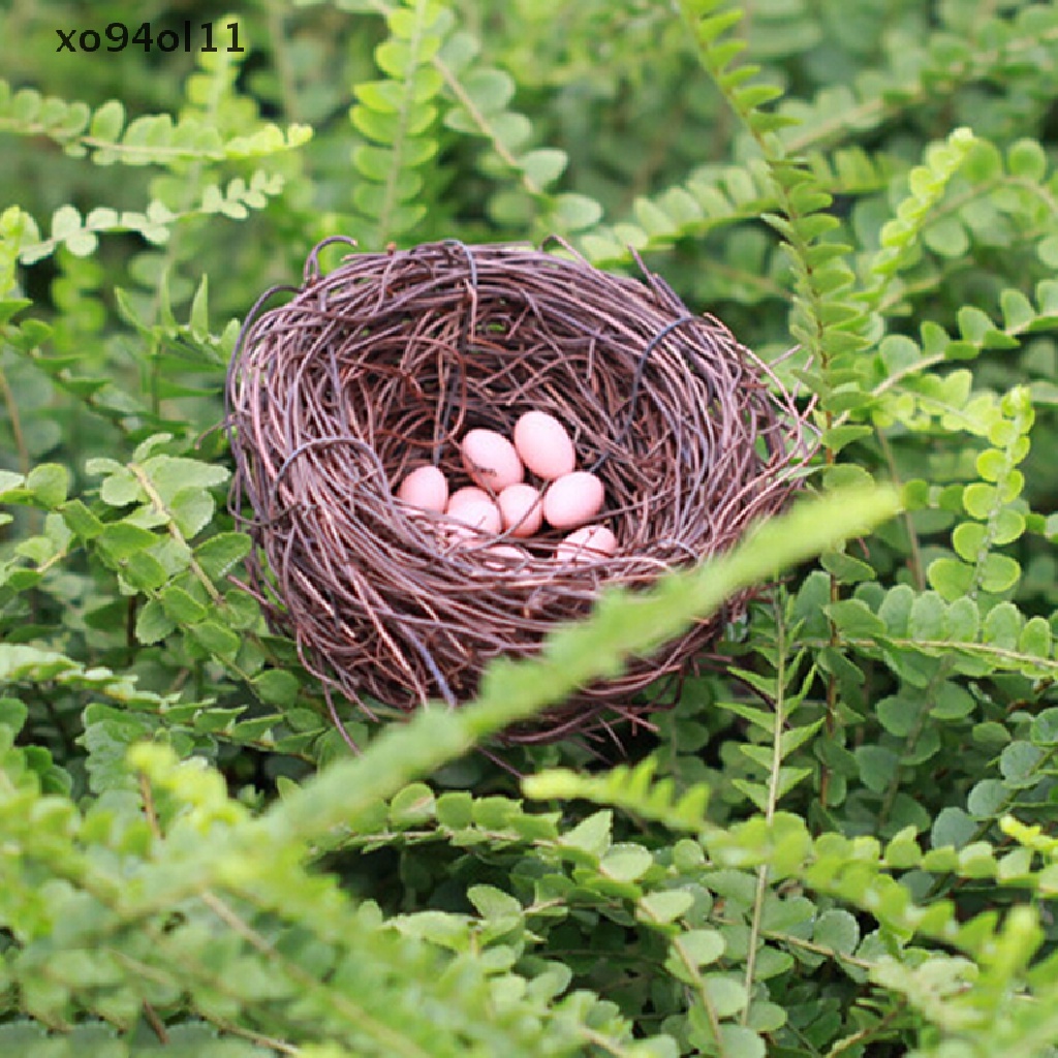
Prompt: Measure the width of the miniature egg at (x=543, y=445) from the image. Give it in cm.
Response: 0.9 cm

